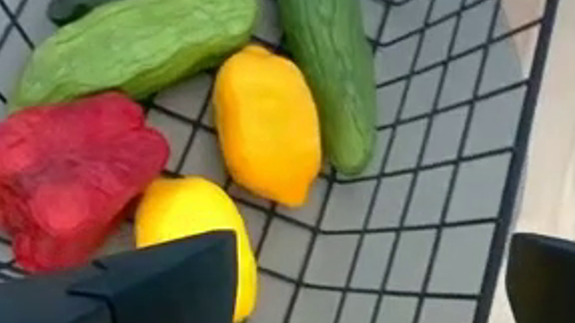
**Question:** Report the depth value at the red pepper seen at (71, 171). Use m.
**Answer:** about 0.25m

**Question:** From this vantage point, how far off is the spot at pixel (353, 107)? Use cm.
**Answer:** about 32cm

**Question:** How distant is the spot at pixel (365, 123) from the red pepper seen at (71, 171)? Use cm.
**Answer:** about 14cm

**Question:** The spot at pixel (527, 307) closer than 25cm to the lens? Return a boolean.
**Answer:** true

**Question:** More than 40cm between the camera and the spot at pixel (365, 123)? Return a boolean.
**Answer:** false

